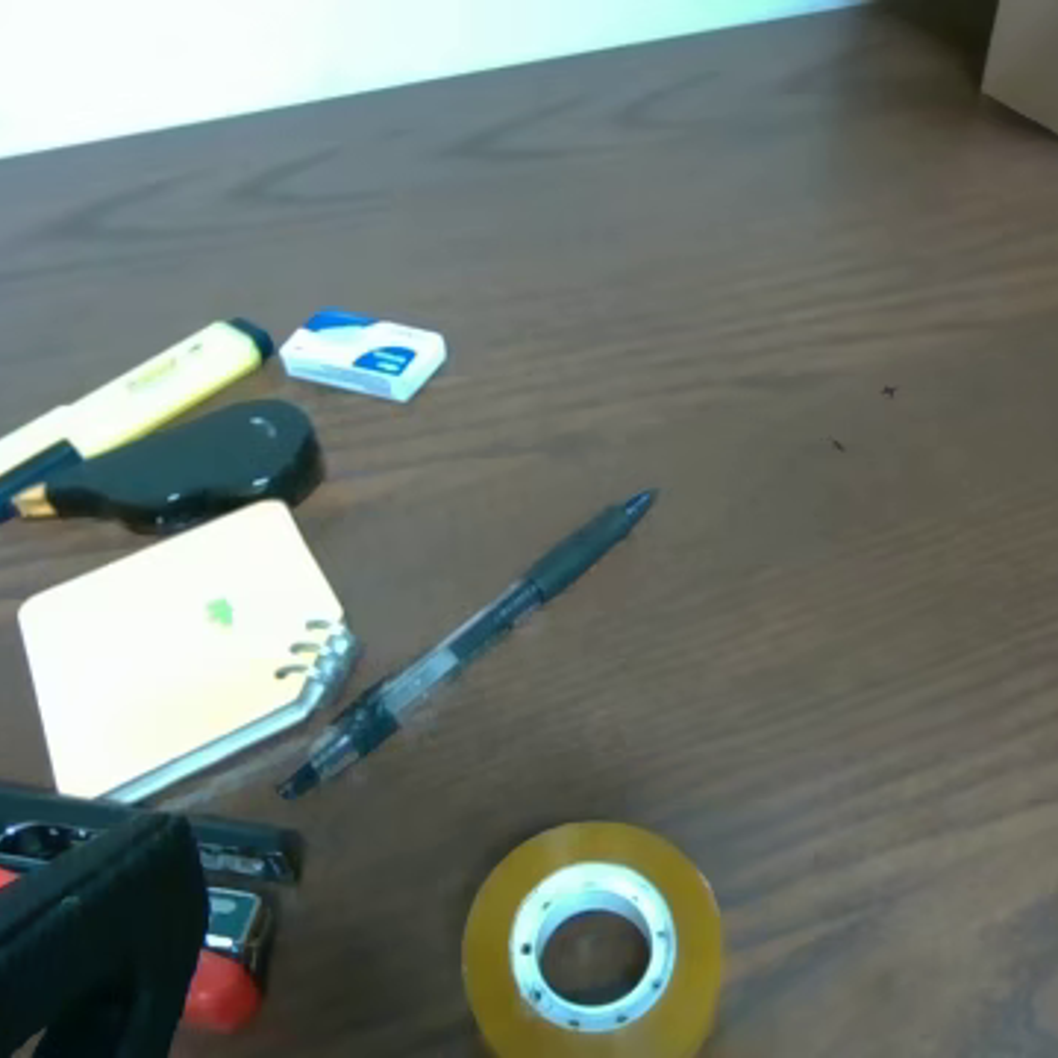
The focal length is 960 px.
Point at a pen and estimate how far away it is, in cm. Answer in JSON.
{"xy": [386, 703], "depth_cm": 25.9}
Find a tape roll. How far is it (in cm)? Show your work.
Location: (583, 868)
Opposite edges: (465, 940), (721, 940)
Size in pixels = 721 − 465 = 256 px
True size ≈ 5.4 cm
Depth = focal length × true size ÷ size in pixels = 960 × 5.4 ÷ 256 = 20.2 cm
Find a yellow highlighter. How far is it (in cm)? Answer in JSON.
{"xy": [92, 424], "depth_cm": 33.1}
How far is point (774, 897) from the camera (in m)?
0.226
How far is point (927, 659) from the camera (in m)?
0.272
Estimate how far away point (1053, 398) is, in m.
0.353
